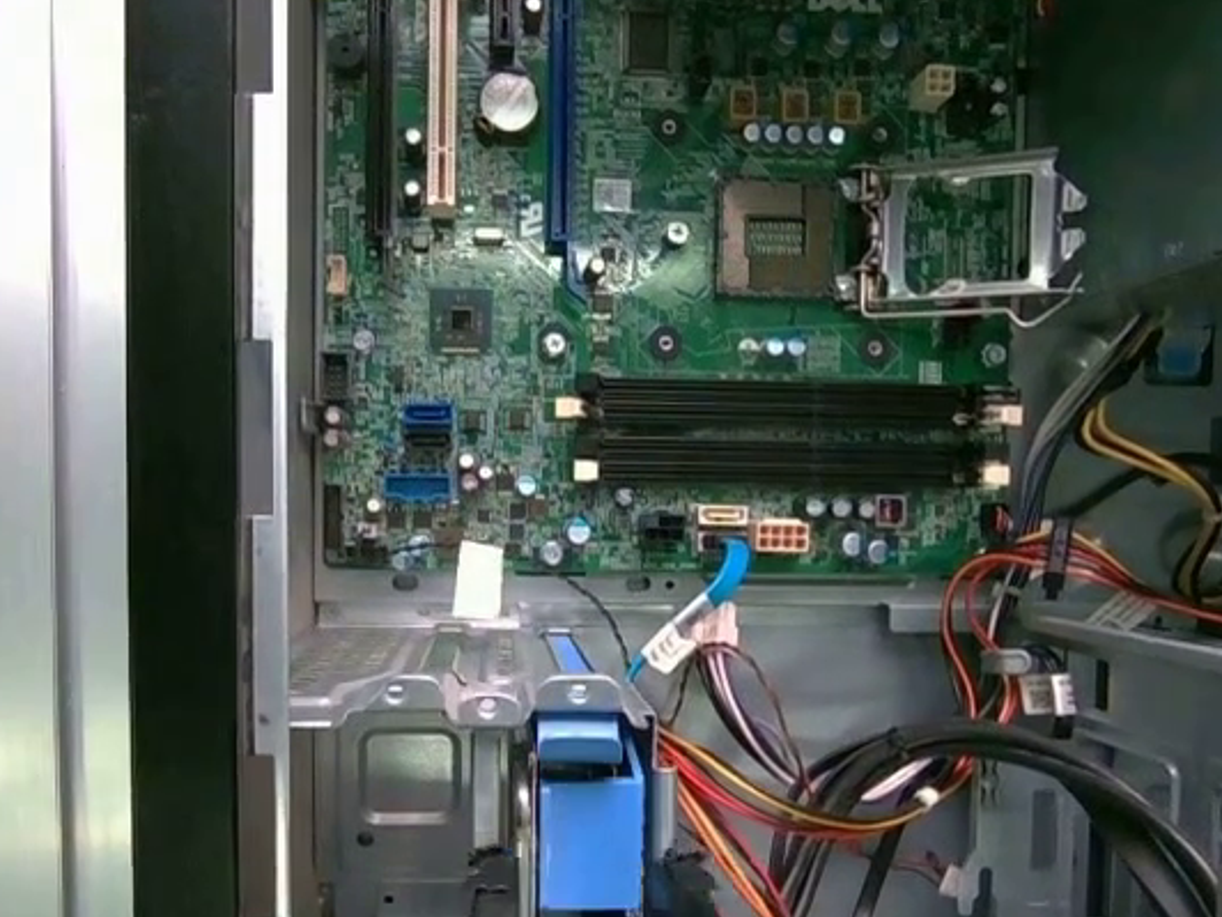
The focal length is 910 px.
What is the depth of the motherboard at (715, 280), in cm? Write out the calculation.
Real span ≈ 23.5 cm
Edges: (322, 280), (1007, 280)
Apparent span = 1007 − 322 = 685 px
Distance from the camera = focal length × real span ÷ apparent span = 910 × 23.5 ÷ 685 = 31.2 cm
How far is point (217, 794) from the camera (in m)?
0.162
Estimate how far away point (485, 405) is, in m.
0.315
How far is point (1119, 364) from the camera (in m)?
0.307
